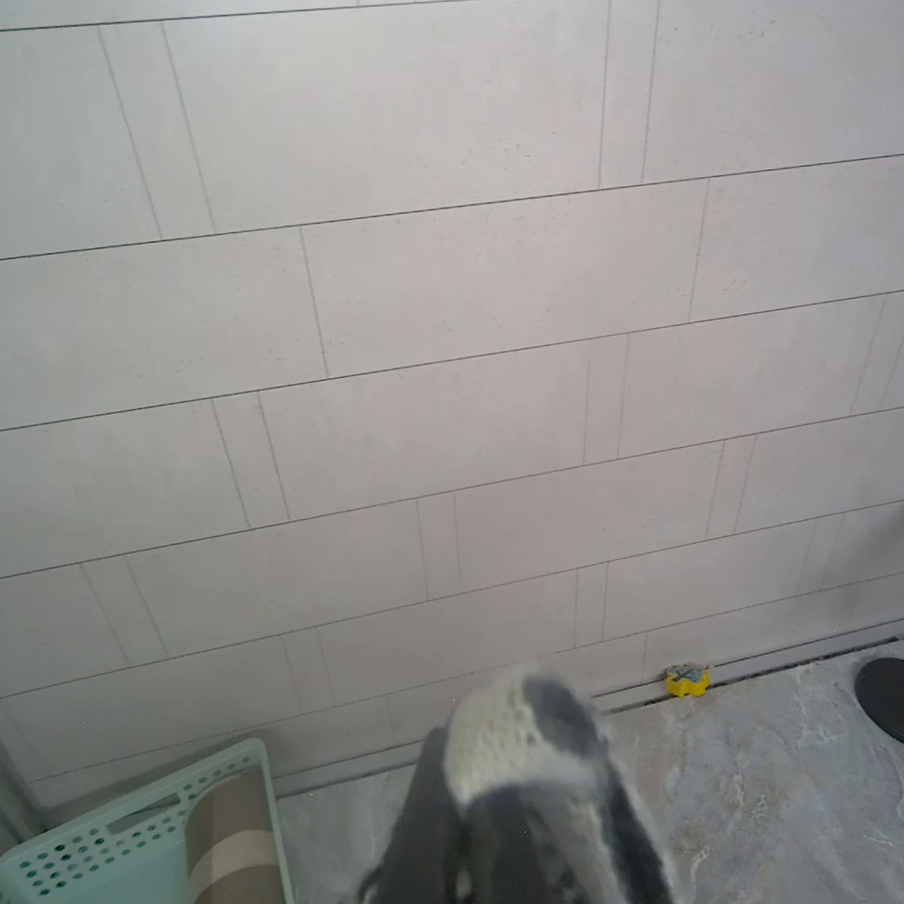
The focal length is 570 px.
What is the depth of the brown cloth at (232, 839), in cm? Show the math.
Real size ≈ 8.8 cm
Endpoints: (186, 842), (275, 837)
Size in the image = √((275 − 186)² + (842 − 837)²) = 89 px
Distance = focal length × real size / size in the image = 570 × 8.8 / 89 = 56.4 cm
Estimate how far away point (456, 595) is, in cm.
60.3
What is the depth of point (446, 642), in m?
0.630
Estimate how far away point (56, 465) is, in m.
0.453
